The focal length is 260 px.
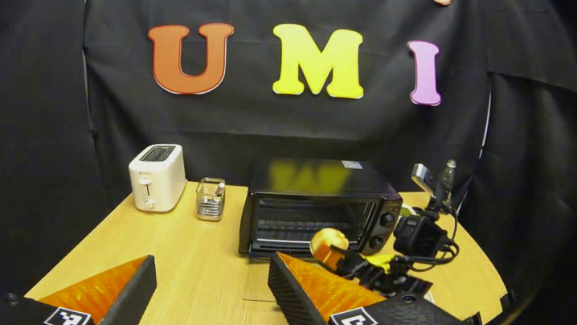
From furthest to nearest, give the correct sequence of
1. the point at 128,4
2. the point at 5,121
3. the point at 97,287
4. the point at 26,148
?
the point at 128,4 → the point at 26,148 → the point at 5,121 → the point at 97,287

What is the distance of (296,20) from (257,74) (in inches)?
10.54

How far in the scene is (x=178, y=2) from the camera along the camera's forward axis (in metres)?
0.688

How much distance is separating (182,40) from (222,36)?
0.471ft

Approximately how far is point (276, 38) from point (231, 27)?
0.538 ft

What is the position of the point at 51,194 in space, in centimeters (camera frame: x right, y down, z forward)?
(-77.6, 14.0, 58.4)

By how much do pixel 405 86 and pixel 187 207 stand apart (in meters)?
0.897

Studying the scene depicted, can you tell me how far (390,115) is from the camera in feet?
2.958

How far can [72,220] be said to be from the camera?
68.7 centimetres

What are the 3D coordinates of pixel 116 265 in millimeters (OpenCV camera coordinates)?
(-337, 253, 404)

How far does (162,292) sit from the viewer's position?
14.86 inches

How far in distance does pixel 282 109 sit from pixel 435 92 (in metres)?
0.639

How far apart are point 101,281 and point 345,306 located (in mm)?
112

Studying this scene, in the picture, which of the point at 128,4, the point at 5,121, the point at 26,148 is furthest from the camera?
the point at 128,4

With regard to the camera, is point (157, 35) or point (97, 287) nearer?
point (97, 287)

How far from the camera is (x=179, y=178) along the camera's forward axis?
0.715 metres

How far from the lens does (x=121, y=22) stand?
63.5cm

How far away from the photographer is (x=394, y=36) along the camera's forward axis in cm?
82.2

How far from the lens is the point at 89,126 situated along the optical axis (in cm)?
73.1

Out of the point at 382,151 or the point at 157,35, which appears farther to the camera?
the point at 382,151

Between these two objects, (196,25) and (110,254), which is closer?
(110,254)

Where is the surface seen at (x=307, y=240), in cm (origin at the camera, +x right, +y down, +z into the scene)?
(4.9, 19.4, 55.2)

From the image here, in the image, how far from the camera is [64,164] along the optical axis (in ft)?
2.084
